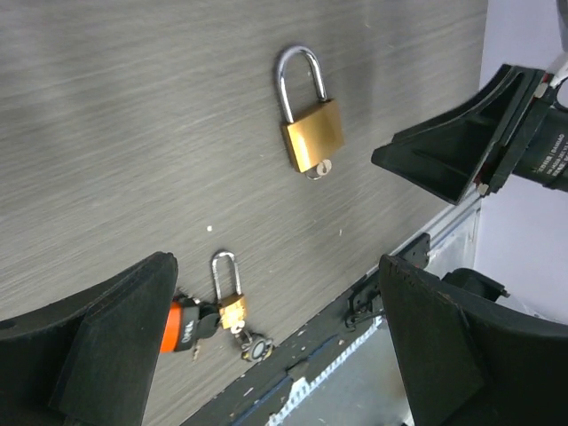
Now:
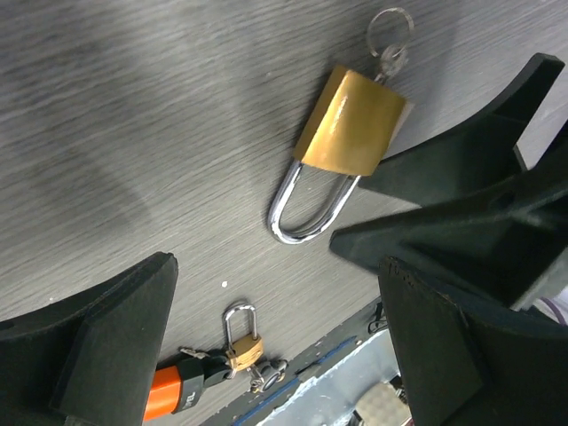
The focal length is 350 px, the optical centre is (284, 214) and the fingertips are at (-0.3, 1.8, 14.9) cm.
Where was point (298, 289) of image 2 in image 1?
[269, 254]
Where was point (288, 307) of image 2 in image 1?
[264, 273]
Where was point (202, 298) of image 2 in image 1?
[194, 238]
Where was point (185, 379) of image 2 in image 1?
[184, 307]
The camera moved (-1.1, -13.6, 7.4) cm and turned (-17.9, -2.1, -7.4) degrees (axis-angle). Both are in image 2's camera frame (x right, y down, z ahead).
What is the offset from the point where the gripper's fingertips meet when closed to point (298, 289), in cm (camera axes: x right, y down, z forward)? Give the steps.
Same point in image 1: (269, 254)
Lens distortion: small
With the camera's turn undone = (269, 254) rotated by (17.9, 2.1, 7.4) degrees = (284, 142)
Disparity in y = 142 - 289 = -147 px
Pixels from centre = 142 - 214 = -72 px
Depth = (focal length * move down - pixels from centre * move ahead) / disparity = (350 * (-13.6) - (-72) * 7.4) / (-147) = (-4760 - (-532.8)) / (-147) = -4227.2 / (-147) = 28.8 cm
Right of the camera = (x - centre x) * depth / focal length = (298 - 284) * 28.8 / 350 = 1.2 cm
Down from the camera = (y - centre y) * depth / focal length = (289 - 214) * 28.8 / 350 = 6.2 cm
From the fingertips = (right, down, depth) - fingertips = (1.2, 6.2, 28.8) - (-0.3, 1.8, 14.9) = (1.5, 4.4, 13.9) cm
Is that point where the fingertips would close? no
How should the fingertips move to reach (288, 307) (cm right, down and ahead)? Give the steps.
Same point in image 1: (264, 273)
Lens distortion: small
With the camera's turn undone = (264, 273) rotated by (17.9, 2.1, 7.4) degrees = (277, 161)
Disparity in y = 161 - 307 = -146 px
Pixels from centre = 161 - 214 = -53 px
Depth = (focal length * move down - pixels from centre * move ahead) / disparity = (350 * (-13.6) - (-53) * 7.4) / (-146) = (-4760 - (-392.2)) / (-146) = -4367.8 / (-146) = 29.9 cm
Right of the camera = (x - centre x) * depth / focal length = (288 - 284) * 29.9 / 350 = 0.3 cm
Down from the camera = (y - centre y) * depth / focal length = (307 - 214) * 29.9 / 350 = 7.9 cm
From the fingertips = (right, down, depth) - fingertips = (0.3, 7.9, 29.9) - (-0.3, 1.8, 14.9) = (0.6, 6.1, 15.0) cm
Is that point where the fingertips would close? no
